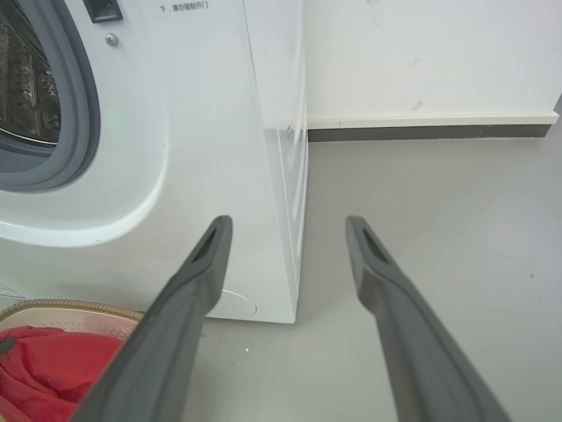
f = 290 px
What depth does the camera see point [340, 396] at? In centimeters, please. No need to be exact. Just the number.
42
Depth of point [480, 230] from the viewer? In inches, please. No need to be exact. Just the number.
24
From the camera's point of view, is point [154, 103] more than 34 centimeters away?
no
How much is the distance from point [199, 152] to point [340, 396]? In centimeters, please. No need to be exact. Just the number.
41
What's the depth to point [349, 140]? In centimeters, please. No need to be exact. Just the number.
90
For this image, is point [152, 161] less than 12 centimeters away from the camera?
no
